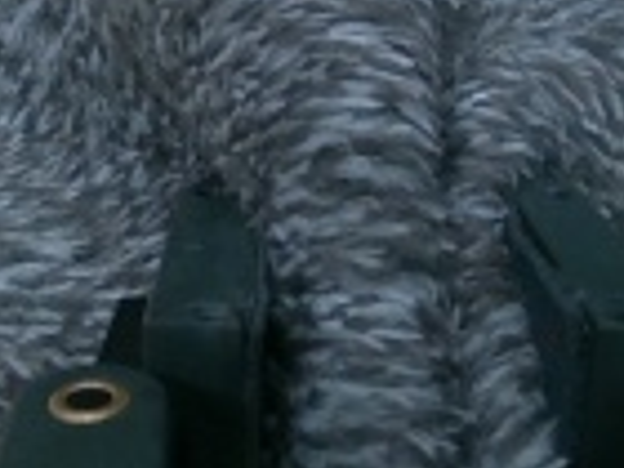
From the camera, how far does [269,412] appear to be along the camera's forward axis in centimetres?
8.6

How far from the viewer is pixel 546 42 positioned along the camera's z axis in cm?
11.7

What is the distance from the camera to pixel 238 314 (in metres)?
0.077

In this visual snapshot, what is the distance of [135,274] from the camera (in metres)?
0.106

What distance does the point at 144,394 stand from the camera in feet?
0.236

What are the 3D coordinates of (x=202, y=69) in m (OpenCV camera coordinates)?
(-0.011, -0.017, 0.100)

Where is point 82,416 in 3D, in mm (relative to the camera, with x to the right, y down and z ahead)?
(-16, 13, 69)

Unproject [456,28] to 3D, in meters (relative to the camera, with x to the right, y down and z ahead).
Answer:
(0.017, -0.024, 0.111)

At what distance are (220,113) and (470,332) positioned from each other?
0.107ft

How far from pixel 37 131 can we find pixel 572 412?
8.0 centimetres

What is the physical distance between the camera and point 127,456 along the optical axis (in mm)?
65

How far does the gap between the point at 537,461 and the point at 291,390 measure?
0.022 m

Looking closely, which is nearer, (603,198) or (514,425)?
(514,425)

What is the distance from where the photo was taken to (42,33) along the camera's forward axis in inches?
5.06

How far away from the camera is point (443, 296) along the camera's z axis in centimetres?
9.0

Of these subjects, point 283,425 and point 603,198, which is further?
point 603,198

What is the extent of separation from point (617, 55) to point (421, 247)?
1.78 inches

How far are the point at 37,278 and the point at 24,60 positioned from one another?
3.6 centimetres

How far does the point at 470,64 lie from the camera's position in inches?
4.38

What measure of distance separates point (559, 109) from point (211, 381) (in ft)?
0.184
